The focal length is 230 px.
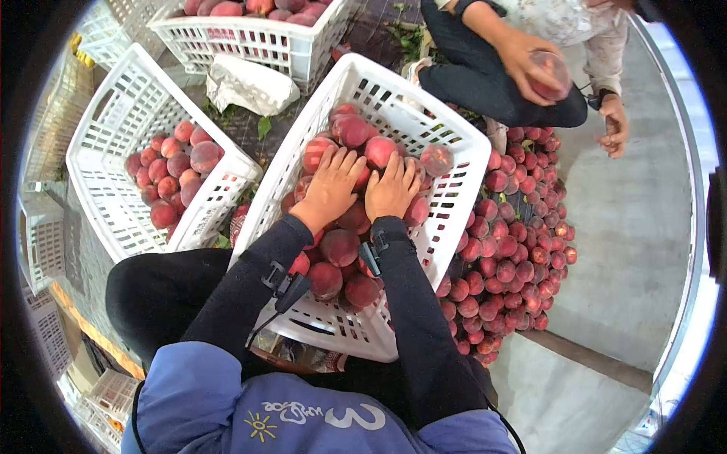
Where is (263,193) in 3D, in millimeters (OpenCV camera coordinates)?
(-160, -48, 322)

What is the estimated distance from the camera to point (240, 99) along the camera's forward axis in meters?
0.481

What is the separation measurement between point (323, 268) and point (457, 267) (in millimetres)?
515

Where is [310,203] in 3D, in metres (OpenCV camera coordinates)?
(-0.093, -0.033, 0.352)

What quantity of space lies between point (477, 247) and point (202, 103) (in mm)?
1015

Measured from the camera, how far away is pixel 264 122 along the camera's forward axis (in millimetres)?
572

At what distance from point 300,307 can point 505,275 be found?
0.685 m

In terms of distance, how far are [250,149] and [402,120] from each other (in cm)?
41.8

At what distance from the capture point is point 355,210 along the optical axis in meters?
0.470

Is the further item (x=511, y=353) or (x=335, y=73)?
(x=511, y=353)

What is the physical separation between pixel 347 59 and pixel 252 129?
14.92 inches

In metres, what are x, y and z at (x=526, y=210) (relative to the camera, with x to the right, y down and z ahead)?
(0.715, -0.068, 0.889)

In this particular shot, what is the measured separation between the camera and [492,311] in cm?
73.8

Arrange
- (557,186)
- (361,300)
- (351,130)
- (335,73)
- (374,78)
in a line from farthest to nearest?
(557,186)
(361,300)
(351,130)
(374,78)
(335,73)

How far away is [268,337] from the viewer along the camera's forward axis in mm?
612

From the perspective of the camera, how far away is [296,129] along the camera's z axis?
33.0 cm

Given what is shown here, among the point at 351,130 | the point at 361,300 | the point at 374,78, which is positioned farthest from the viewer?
the point at 361,300

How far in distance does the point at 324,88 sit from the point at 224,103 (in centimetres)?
36.4

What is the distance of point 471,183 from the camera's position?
44.2 cm

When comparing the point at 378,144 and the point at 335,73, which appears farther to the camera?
the point at 378,144

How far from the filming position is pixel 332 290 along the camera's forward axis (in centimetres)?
45.8

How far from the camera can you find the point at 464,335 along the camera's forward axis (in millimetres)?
770

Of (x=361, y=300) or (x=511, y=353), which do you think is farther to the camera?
(x=511, y=353)
